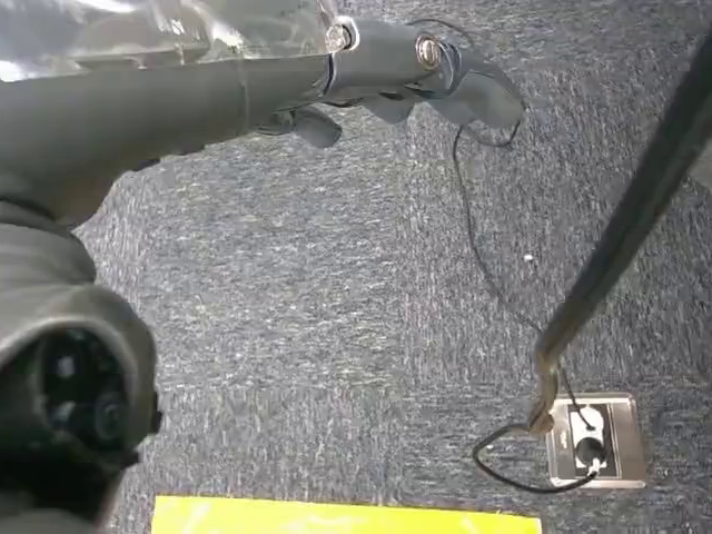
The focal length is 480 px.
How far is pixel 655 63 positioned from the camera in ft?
2.139

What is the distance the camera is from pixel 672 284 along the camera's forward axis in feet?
1.885

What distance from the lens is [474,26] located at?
0.773 meters

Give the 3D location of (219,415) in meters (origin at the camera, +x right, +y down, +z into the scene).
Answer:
(-0.212, 0.234, 0.772)

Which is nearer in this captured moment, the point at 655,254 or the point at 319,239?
the point at 655,254

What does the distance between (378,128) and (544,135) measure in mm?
267

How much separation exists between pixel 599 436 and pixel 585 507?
0.291 ft

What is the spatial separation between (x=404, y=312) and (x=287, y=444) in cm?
26.2

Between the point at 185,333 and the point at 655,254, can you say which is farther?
the point at 185,333

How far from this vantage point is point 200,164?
35.85 inches

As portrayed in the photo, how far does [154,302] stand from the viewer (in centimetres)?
87.0

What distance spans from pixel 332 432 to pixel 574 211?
1.541 ft

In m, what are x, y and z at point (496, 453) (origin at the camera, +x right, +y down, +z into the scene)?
(0.185, 0.245, 0.607)

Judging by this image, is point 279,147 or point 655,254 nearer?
point 655,254

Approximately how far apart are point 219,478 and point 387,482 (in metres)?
0.269

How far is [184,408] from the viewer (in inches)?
31.40

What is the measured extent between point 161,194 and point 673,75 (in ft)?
2.862

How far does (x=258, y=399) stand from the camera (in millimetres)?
754

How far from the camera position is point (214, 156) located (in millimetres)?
904

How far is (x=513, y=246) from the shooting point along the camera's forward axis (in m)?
0.666

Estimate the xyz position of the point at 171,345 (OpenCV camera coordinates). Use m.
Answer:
(-0.308, 0.132, 0.835)
